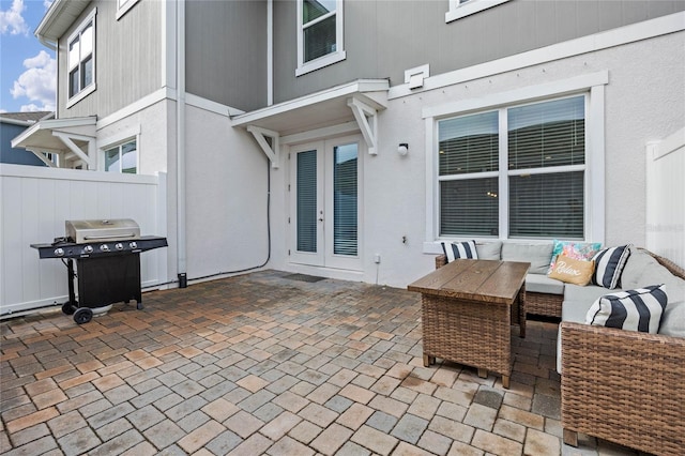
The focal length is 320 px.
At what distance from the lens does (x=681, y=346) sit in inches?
54.0

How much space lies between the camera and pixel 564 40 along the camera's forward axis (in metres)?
3.70

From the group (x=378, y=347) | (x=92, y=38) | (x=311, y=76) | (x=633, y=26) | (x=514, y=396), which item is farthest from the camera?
(x=92, y=38)

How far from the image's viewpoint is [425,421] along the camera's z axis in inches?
70.8

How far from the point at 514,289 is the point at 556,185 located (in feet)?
7.77

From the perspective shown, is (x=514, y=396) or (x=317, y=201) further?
(x=317, y=201)

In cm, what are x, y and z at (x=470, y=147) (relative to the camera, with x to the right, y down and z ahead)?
(173, -109, 438)

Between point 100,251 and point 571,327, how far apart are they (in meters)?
4.18

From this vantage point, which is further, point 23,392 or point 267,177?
point 267,177

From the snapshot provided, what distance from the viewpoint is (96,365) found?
247cm

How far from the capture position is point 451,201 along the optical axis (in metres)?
4.55

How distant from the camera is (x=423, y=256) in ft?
15.3

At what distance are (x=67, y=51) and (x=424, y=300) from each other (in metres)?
10.2

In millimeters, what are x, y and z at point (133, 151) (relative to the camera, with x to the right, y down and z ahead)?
(-3758, -1374, 5809)

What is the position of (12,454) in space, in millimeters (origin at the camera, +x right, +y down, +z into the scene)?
(-1582, 1085, 1550)

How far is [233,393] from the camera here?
2080 millimetres

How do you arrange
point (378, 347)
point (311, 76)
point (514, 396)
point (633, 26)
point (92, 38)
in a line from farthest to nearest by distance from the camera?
point (92, 38) > point (311, 76) > point (633, 26) > point (378, 347) > point (514, 396)

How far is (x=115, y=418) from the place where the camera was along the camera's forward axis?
182 cm

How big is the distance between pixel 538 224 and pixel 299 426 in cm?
359

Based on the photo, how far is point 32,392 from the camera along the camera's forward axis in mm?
2098

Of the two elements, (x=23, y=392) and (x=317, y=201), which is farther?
(x=317, y=201)

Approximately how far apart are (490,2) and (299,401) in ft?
16.1

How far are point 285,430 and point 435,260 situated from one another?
10.1 feet
